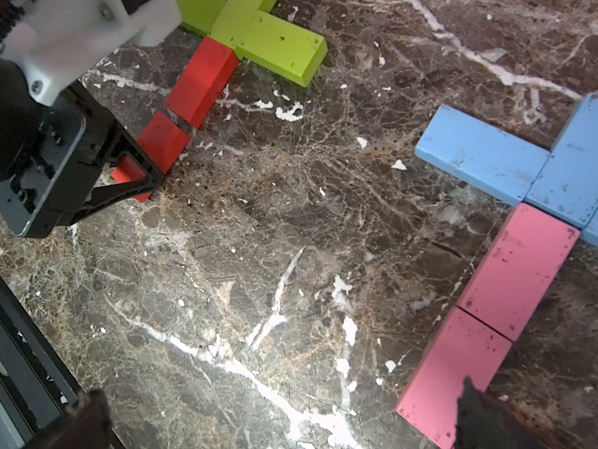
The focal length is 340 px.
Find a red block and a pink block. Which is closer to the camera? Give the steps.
Red block: pixel (214, 61), depth: about 26.2 cm
Pink block: pixel (511, 281), depth: about 17.4 cm
Comparison: 17.4 < 26.2
Closer: pink block
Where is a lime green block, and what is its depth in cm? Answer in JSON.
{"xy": [201, 5], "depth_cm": 27.8}
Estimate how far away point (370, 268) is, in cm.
21.1
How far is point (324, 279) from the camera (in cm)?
21.9
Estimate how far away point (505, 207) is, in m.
0.193
